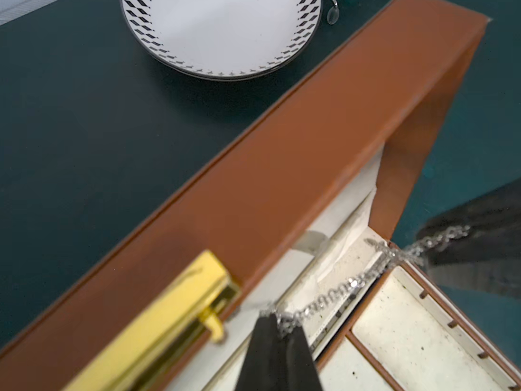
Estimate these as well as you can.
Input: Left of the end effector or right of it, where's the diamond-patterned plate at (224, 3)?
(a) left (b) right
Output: (a)
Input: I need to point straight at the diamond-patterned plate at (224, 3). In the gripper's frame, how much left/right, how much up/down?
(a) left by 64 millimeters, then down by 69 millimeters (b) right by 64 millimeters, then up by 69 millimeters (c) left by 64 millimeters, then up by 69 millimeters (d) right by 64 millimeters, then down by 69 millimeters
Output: (c)
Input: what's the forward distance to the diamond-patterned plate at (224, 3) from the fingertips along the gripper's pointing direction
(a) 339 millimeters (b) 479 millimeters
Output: (a)
